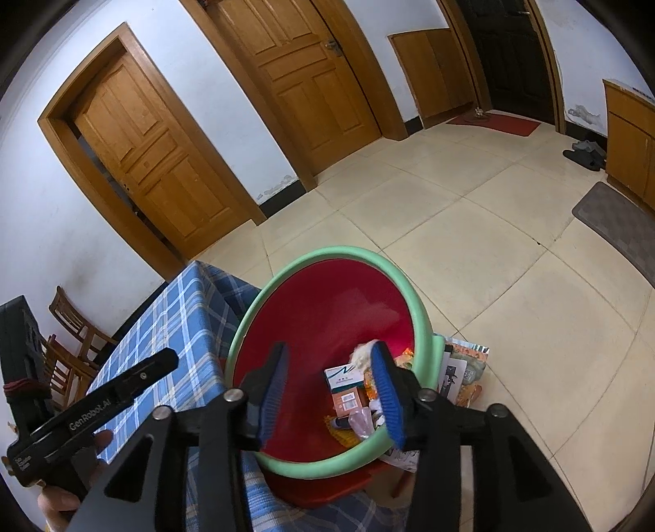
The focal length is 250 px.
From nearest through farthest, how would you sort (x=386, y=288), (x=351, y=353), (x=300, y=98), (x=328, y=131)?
(x=386, y=288) → (x=351, y=353) → (x=300, y=98) → (x=328, y=131)

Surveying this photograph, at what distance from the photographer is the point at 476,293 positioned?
71.7 cm

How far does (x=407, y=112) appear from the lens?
161.1 centimetres

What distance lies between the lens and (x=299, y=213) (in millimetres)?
1606

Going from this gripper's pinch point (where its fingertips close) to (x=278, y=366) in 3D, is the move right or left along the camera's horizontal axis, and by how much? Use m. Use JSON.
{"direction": "left", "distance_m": 0.023}

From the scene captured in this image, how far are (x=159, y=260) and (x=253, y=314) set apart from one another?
1.856 metres

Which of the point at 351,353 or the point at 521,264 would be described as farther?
the point at 521,264

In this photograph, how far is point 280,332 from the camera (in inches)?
13.95

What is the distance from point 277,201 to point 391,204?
0.882 metres

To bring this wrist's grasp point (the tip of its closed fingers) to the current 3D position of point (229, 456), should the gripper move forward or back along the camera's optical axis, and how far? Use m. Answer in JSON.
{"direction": "back", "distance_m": 0.076}

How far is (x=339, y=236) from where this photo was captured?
1.245 metres

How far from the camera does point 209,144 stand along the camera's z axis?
1315 mm

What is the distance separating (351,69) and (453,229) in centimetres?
164.0

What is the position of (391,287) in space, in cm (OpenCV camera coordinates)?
(6.7, 0.4, 25.9)

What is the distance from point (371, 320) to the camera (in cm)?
38.9

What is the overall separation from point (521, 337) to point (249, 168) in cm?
173.4

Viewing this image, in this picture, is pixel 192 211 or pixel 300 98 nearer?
pixel 300 98

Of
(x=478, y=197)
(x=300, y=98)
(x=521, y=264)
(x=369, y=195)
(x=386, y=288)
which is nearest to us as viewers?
(x=386, y=288)

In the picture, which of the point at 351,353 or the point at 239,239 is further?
the point at 239,239

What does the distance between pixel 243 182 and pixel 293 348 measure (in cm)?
152.9

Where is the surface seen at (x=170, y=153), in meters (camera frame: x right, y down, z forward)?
(-1.174, -0.976, 1.415)

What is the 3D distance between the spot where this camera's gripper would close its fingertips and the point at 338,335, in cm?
29.2

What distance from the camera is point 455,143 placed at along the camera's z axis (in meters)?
1.376

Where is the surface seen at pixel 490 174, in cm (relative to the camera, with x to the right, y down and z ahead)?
(85.7, -57.7, 103.3)

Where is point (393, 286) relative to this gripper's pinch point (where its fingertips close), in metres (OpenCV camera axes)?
(0.066, -0.034, 0.125)

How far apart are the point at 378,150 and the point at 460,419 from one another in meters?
2.046

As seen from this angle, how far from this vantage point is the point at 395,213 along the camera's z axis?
1.168m
